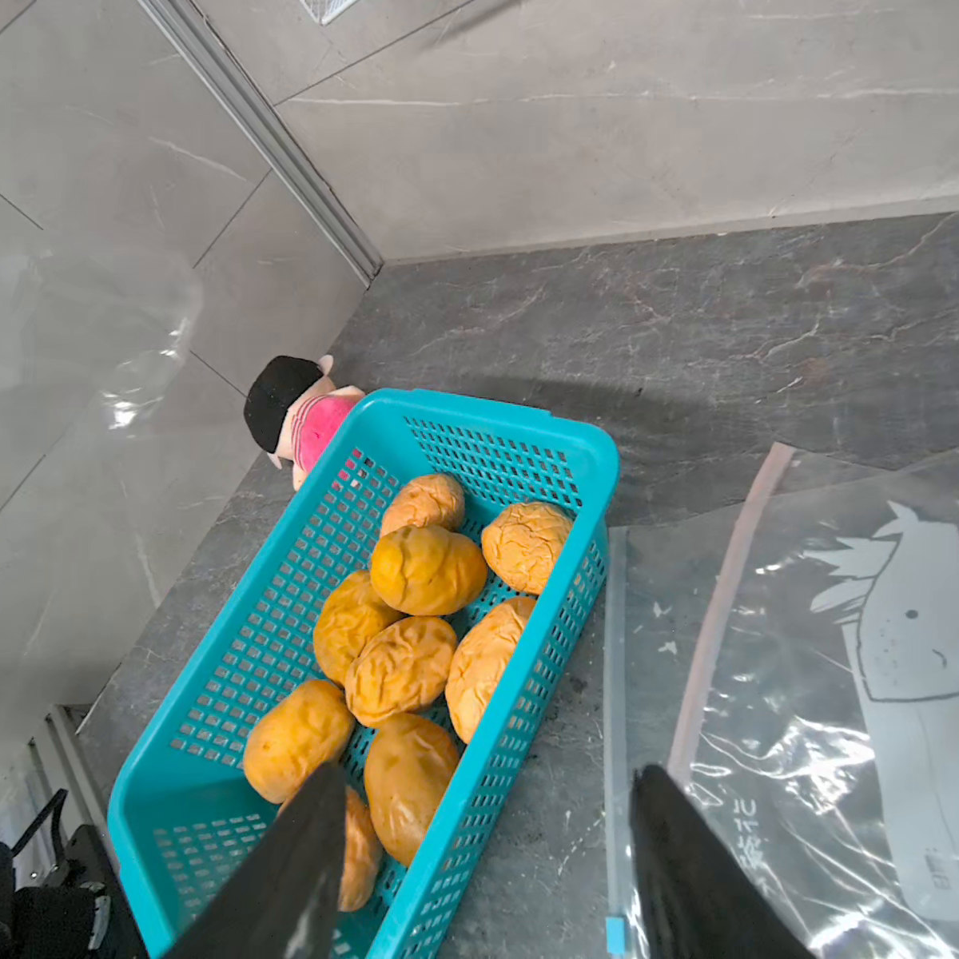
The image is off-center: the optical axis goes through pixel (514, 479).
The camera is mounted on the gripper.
The wrinkled potato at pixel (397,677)'s position minus the fingertip position, in camera axes x forward, y left, z up, units of cm: what is it?
[27.6, 6.8, -7.6]
